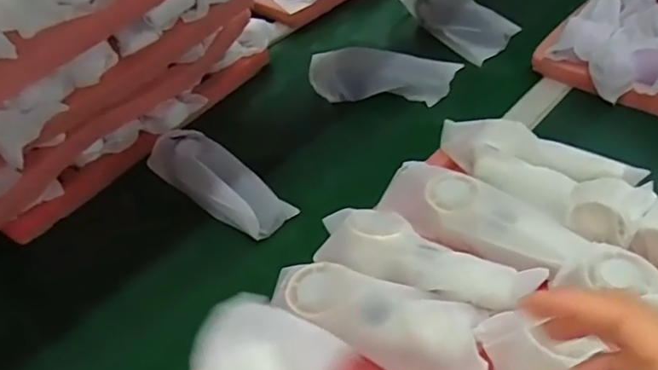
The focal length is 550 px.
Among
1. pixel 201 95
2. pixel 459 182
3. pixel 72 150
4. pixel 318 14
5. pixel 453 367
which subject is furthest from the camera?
pixel 318 14

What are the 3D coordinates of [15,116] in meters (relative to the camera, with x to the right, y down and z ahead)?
(-0.322, -0.071, 0.589)

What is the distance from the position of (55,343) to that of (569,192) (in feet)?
2.13

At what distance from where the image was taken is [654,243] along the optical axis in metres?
0.46

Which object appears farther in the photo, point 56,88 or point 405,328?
point 56,88

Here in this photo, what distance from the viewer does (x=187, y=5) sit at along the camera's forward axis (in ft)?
2.15

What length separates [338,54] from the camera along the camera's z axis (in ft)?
2.43

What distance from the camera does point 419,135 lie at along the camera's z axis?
785 millimetres

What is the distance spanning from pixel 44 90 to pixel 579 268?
0.56m

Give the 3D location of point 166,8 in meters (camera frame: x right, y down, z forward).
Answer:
(-0.185, -0.202, 0.646)

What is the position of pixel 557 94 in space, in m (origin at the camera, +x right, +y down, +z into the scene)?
(0.305, -0.121, 0.710)

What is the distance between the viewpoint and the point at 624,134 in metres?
0.67

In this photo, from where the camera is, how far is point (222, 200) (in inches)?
23.34

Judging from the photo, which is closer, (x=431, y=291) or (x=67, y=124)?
(x=431, y=291)

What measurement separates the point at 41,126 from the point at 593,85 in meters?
0.65

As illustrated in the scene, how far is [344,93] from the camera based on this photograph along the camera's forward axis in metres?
0.76

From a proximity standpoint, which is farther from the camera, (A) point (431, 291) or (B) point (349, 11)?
(B) point (349, 11)

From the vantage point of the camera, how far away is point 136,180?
0.76m

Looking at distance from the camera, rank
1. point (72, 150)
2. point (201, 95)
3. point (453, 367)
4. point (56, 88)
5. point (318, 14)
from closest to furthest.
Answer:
point (453, 367) < point (56, 88) < point (72, 150) < point (201, 95) < point (318, 14)

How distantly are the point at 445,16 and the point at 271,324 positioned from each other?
643 millimetres

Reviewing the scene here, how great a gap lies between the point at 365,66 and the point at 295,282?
37.2 centimetres

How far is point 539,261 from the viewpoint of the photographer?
1.484 feet

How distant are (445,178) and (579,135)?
0.30 m
